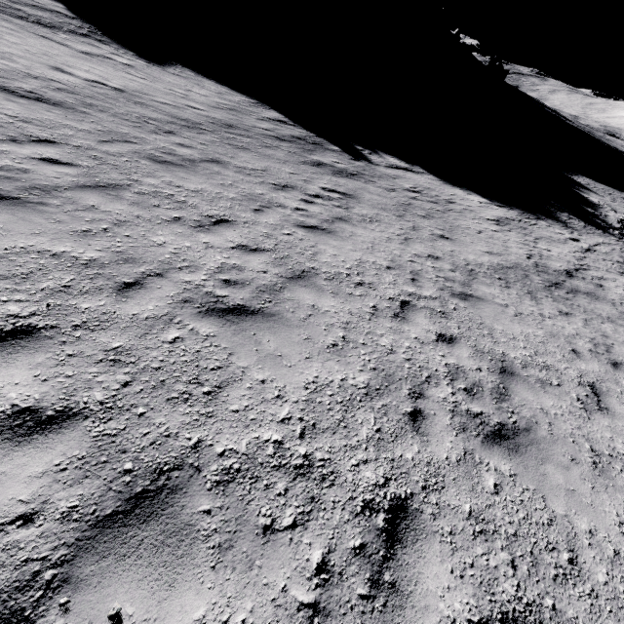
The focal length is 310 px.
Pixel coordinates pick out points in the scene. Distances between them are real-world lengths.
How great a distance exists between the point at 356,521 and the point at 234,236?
514 cm

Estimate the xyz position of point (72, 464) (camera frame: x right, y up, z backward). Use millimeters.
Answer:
(-1869, -1191, -2436)

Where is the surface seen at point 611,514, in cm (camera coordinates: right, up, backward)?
(373, -251, -388)

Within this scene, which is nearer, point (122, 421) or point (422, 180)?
point (122, 421)

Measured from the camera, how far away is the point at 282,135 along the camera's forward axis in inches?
606

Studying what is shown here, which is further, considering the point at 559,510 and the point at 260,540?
the point at 559,510

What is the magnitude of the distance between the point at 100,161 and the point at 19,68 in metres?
7.01

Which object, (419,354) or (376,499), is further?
(419,354)

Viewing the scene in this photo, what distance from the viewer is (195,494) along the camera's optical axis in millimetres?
2557

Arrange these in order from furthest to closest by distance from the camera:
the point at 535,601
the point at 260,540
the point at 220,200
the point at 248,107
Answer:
the point at 248,107 > the point at 220,200 > the point at 535,601 > the point at 260,540

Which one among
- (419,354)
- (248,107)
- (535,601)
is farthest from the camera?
(248,107)

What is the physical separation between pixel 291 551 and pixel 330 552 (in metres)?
0.33

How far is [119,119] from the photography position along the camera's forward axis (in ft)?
30.5

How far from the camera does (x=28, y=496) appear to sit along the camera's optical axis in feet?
7.23

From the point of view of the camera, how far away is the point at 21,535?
205cm

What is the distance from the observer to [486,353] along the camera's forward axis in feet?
19.5

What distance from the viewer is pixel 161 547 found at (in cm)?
223

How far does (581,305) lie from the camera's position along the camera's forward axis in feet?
33.5

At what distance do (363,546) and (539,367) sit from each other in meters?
5.51

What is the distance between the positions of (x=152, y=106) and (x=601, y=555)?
1599cm

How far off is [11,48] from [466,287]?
689 inches

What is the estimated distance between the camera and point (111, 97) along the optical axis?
1082 cm

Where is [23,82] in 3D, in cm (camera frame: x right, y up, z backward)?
(-827, 659, -895)
